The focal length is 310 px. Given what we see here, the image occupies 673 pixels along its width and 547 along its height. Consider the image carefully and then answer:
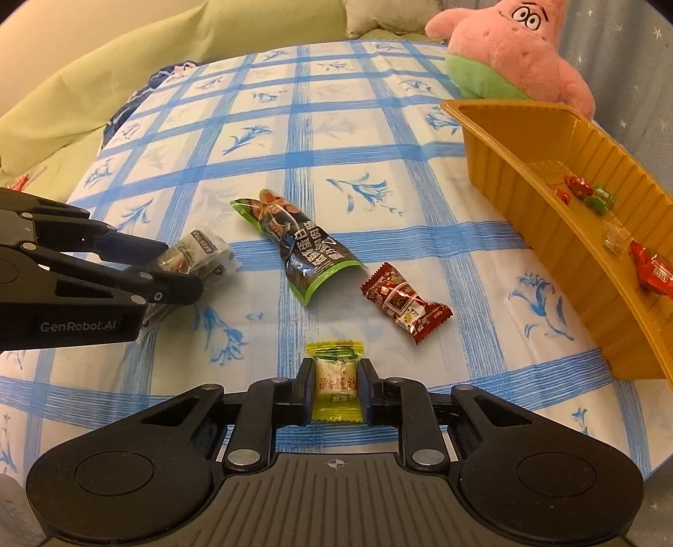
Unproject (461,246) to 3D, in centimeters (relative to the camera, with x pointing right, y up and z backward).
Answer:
(9.2, 3.2, -21.6)

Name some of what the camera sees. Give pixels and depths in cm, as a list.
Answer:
- dark red wrapped candy [405,300]: 18.0 cm
- green-and-black snack pouch [294,243]: 20.1 cm
- small yellow-green candy [335,372]: 13.8 cm
- orange tray [547,235]: 17.9 cm

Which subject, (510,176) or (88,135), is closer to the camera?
(510,176)

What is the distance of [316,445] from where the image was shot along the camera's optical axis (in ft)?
0.498

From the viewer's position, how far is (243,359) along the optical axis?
0.589 ft

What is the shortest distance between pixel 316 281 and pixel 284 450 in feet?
0.319

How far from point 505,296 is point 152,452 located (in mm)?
208

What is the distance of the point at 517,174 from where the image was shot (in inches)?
7.00

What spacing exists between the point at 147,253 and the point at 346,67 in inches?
17.83

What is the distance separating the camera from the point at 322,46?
51.6 cm

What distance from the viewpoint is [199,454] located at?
0.055 m

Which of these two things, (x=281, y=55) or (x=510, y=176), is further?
(x=281, y=55)

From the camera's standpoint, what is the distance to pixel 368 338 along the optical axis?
184 mm

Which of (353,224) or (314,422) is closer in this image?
(314,422)

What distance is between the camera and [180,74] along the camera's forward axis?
0.511 m

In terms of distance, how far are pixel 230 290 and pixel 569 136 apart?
1.261ft

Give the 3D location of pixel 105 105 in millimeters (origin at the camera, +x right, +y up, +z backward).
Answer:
(-1196, 963, -1082)

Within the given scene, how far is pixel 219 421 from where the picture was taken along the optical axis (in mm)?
81
